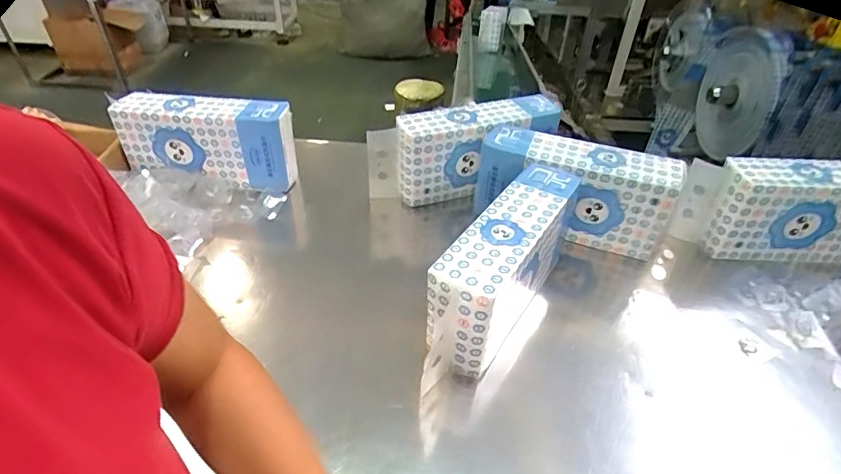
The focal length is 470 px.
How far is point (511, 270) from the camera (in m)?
0.65
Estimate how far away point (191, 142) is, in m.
0.88
